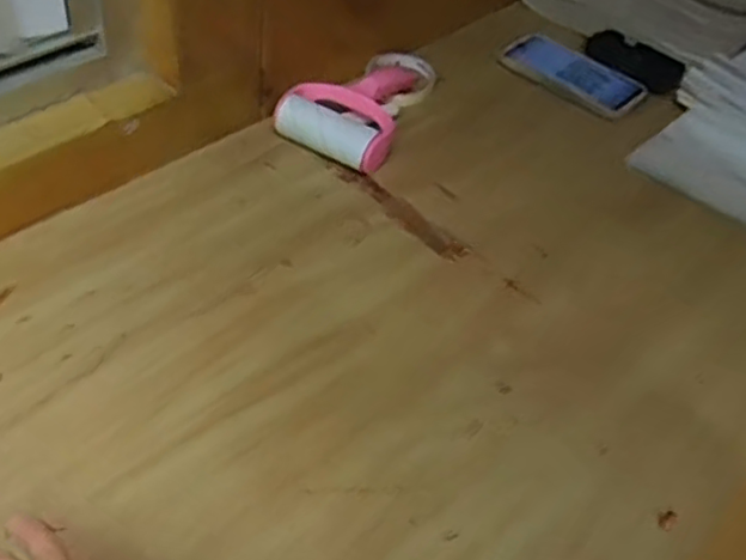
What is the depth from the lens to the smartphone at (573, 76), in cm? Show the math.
Edges: (510, 44), (635, 106)
Physical span parallel to the image plane ≈ 16.3 cm
Span in the image = √((635 − 510)² + (106 − 44)²) = 140 px
Focal length ≈ 780 px
Distance = focal length × physical span ÷ span in the image = 780 × 16.3 ÷ 140 = 90.8 cm
